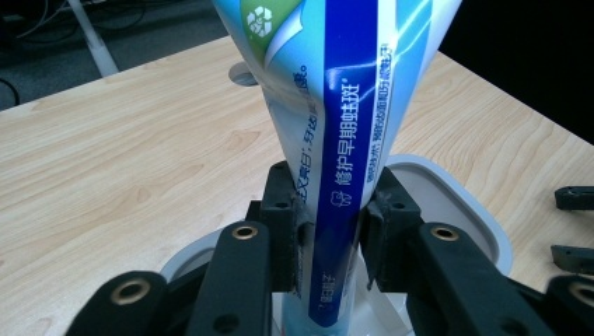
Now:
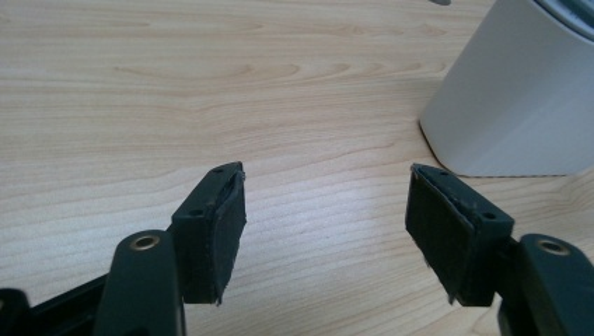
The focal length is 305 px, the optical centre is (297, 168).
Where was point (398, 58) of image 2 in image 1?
[195, 217]
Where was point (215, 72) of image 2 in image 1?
out of view
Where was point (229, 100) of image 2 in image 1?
out of view
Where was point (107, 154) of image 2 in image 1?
out of view
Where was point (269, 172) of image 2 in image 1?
out of view
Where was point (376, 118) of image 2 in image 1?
out of view
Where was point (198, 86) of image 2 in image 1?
out of view
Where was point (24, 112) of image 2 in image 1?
out of view
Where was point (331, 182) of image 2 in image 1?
out of view
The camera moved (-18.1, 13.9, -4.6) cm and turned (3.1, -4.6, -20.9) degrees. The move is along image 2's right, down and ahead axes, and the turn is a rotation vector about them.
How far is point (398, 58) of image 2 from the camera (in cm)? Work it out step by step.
Match in image 1: (195, 217)
Lens distortion: small
Without the rotation = (195, 217) rotated by (-3.1, 4.6, 20.9) degrees = (207, 198)
Disparity in x = 207 - 398 = -191 px
Pixels from centre = 207 - 297 = -90 px
Depth = (focal length * move right - pixels from centre * move ahead) / disparity = (305 * (-18.1) - (-90) * (-4.6)) / (-191) = (-5520.5 - 414) / (-191) = -5934.5 / (-191) = 31.1 cm
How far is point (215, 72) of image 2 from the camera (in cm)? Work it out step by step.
Match in image 1: out of view, so can't triangulate
Depth ~ 23.8 cm
